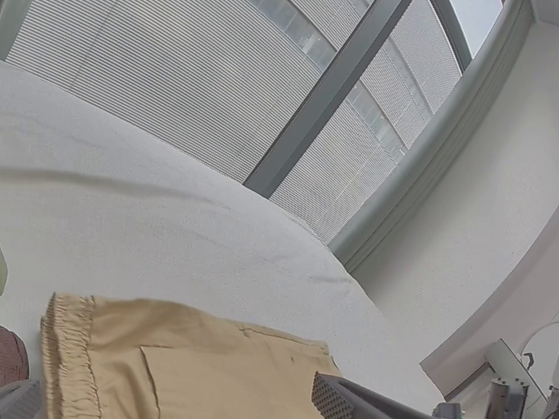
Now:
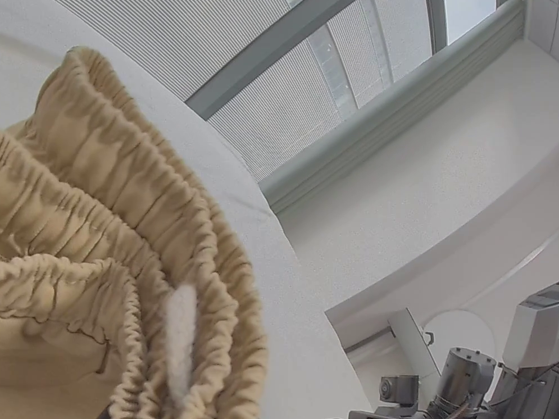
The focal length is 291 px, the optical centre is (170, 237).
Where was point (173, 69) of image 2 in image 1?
[226, 153]
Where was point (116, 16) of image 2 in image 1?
[169, 118]
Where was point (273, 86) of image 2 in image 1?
[324, 150]
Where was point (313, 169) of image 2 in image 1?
[378, 219]
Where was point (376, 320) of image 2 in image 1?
[472, 359]
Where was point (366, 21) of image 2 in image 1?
[394, 63]
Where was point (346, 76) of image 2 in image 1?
[389, 120]
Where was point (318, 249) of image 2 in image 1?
[400, 298]
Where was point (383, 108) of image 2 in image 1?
[431, 141]
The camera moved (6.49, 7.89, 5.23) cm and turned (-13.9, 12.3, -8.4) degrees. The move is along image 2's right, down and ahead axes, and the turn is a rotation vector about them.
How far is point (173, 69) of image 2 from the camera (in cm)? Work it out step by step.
Same point in image 1: (226, 153)
Lens distortion: too large to triangulate
Depth by eye ≈ 127.1 cm
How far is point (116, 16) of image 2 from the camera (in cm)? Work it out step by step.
Same point in image 1: (169, 118)
Lens distortion: too large to triangulate
Depth by eye ≈ 99.8 cm
